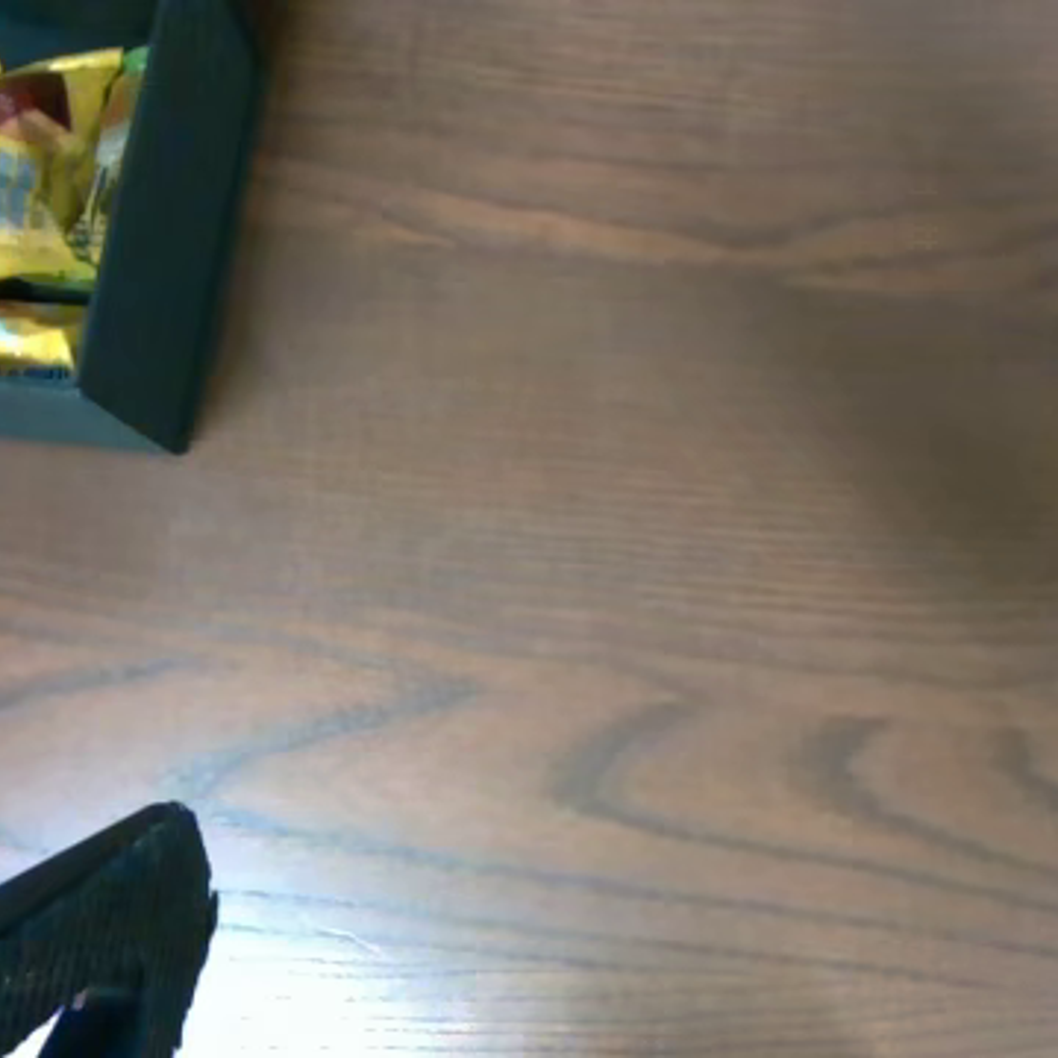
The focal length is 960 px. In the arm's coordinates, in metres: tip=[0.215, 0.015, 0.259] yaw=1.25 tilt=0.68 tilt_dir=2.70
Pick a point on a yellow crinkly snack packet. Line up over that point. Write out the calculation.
Yellow crinkly snack packet: at (27, 157)
Where the gripper would land: (589, 794)
Gap right in the picture: about -0.215 m
Gap up in the picture: about 0.229 m
Picture right, in the arm's axes = (cos(yaw), sin(yaw)) = (cos(1.25), sin(1.25)) = (0.315, 0.949)
Picture up, in the arm's axes = (-sin(yaw), cos(yaw)) = (-0.949, 0.315)
Move = gap right * picture right + gap up * picture up = -0.215 * (0.315, 0.949) + 0.229 * (-0.949, 0.315) = (-0.285, -0.132) m
New position = tip + move = (0.215, 0.015) + (-0.285, -0.132) = (-0.070, -0.117) m
Length of the move = sqrt((-0.285)^2 + (-0.132)^2) = 0.314 m
Lined up already (within 0.02 m)? 0.314 >= 0.02, so no
